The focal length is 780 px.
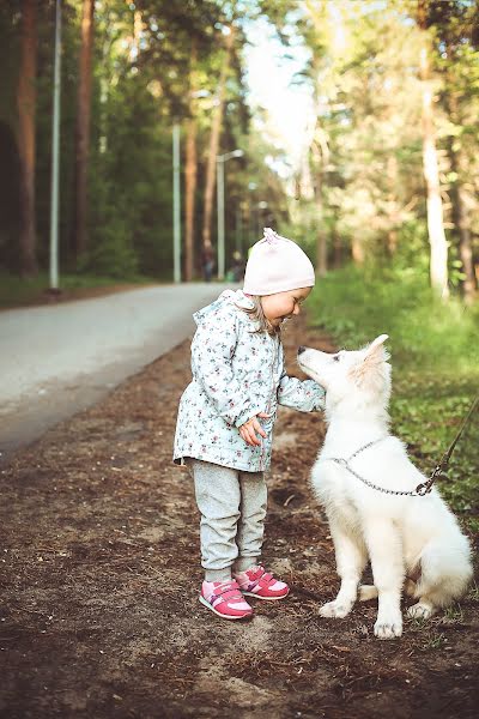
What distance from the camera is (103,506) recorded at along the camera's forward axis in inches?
207

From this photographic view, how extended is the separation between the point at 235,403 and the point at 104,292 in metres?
25.1

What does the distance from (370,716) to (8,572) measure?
2090 millimetres

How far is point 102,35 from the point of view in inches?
1823

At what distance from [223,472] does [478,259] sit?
40.7 m

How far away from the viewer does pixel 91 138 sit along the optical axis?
138 ft

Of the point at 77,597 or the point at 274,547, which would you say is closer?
the point at 77,597

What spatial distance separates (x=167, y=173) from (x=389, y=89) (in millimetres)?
27285

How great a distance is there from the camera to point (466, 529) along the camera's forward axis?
4.98m

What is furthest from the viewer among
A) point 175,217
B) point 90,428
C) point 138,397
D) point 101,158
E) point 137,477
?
point 175,217

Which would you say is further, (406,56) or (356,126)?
(356,126)

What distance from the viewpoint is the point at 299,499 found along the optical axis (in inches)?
224

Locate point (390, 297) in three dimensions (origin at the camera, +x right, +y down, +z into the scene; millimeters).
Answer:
(3095, -1260, 16016)

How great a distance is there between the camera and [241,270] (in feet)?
164

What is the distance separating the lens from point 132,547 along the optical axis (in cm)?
457

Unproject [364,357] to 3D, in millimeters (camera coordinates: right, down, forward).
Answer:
(611, -9, 3824)

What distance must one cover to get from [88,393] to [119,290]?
2112cm

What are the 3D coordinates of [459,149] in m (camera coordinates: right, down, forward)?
(6.41, -6.13, 22.88)

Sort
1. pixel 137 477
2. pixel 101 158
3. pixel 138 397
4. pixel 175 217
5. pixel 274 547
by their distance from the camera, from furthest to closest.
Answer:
pixel 175 217, pixel 101 158, pixel 138 397, pixel 137 477, pixel 274 547

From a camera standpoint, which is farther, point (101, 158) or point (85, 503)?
point (101, 158)

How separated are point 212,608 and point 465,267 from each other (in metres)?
27.9

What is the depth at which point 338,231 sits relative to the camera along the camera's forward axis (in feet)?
109

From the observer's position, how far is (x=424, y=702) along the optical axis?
2.94 m
